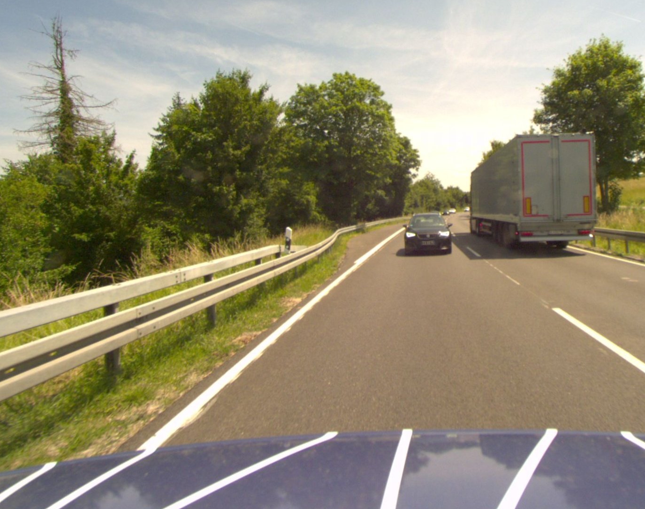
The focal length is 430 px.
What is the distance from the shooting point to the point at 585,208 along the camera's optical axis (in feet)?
35.7

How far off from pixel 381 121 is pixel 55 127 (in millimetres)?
22758

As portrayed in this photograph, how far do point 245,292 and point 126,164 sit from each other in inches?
646

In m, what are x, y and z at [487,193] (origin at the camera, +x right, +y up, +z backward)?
(8.08, 2.93, -19.52)

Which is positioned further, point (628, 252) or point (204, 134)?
point (204, 134)

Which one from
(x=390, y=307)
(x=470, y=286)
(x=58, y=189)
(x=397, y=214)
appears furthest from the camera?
(x=397, y=214)

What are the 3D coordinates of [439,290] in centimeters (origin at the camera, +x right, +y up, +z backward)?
(250, -77, -875)

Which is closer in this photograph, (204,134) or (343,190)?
(204,134)

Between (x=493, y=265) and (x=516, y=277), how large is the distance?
2433 millimetres

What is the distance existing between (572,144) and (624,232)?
182 inches

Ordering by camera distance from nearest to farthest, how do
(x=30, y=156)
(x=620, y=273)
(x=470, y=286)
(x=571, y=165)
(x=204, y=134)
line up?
1. (x=470, y=286)
2. (x=620, y=273)
3. (x=571, y=165)
4. (x=204, y=134)
5. (x=30, y=156)

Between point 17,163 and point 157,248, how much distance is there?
26.5 feet

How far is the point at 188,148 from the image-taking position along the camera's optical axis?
1695 centimetres

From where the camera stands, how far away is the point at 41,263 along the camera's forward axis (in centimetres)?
1618

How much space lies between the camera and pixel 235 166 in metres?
17.6

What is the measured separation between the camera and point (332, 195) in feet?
129

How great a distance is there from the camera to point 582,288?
7.97 m

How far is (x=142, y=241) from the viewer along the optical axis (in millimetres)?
23900

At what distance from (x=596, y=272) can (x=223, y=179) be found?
535 inches

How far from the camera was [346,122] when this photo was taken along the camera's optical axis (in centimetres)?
3889

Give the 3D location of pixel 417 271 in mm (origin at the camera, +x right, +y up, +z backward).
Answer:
(2718, -479, -11755)

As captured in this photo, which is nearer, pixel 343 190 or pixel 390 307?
pixel 390 307

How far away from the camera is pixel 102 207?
875 inches
